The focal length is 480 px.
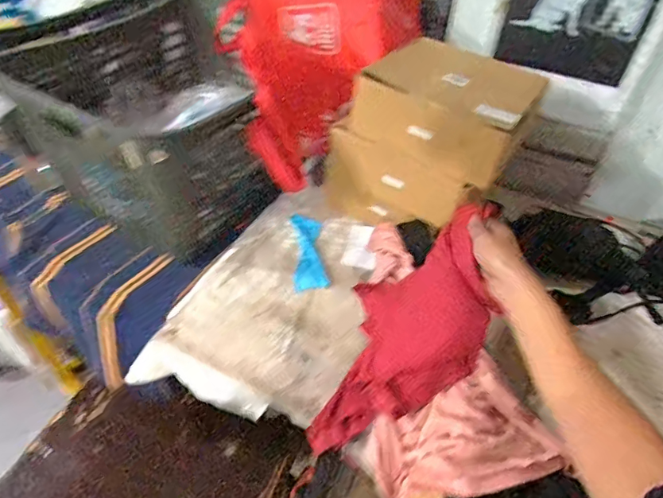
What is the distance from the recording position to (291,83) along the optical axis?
901 millimetres

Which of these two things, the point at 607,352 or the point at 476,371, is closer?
the point at 476,371

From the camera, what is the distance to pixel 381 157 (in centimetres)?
80.3

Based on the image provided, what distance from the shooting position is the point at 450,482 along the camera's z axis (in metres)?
0.58

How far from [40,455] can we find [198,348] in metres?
0.61

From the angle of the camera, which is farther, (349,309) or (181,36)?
(181,36)

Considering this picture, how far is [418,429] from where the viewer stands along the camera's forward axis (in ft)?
2.05

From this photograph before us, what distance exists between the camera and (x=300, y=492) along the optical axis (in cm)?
118.2

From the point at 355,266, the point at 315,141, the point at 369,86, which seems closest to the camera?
the point at 369,86

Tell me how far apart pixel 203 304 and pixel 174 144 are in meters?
0.28

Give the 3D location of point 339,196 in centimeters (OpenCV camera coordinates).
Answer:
(1.6, -10.9, 99.0)

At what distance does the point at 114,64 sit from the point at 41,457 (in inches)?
35.56

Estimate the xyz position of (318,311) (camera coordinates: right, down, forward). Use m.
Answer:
(-0.022, 0.103, 0.791)

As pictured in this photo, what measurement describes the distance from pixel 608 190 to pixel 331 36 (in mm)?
645

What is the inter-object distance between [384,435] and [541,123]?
2.232ft

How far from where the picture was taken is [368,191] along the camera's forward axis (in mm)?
865

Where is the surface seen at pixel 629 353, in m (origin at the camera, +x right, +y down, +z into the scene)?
(0.477, 0.167, 0.770)

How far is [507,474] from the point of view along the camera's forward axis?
0.60 metres

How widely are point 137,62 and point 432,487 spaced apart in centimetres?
111.2

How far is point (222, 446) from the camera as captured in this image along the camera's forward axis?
3.765 ft

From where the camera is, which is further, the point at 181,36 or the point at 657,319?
the point at 181,36

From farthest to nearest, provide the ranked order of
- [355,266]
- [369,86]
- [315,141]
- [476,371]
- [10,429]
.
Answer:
[10,429]
[315,141]
[355,266]
[369,86]
[476,371]

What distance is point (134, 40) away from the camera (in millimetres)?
1145
